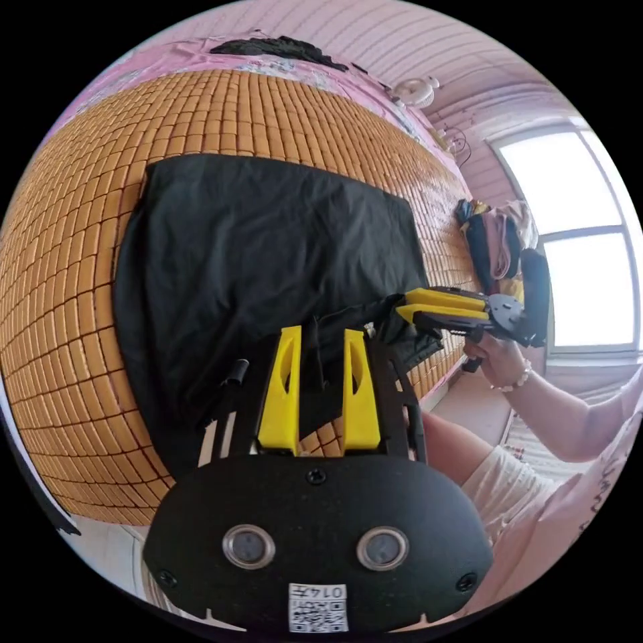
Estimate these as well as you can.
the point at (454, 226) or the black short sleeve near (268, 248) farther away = The point at (454, 226).
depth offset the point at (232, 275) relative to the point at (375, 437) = 11.8cm.
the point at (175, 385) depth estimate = 14.1cm.
